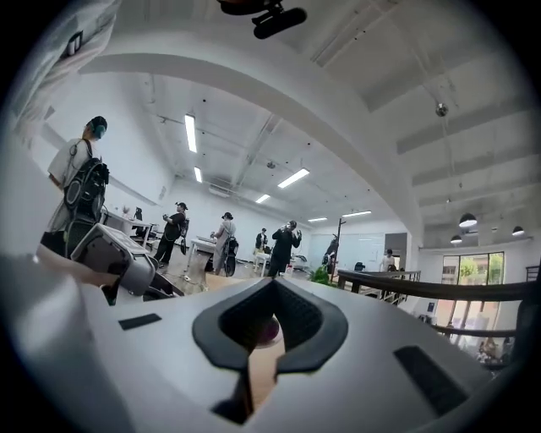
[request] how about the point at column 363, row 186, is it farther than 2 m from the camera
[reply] yes
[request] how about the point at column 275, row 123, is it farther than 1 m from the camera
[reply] yes
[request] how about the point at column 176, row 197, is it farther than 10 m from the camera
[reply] no
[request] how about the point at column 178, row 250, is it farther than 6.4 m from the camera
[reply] no
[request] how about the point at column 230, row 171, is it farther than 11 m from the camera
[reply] no
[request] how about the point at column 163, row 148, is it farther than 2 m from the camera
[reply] yes
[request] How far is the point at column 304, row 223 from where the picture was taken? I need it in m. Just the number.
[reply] 6.89
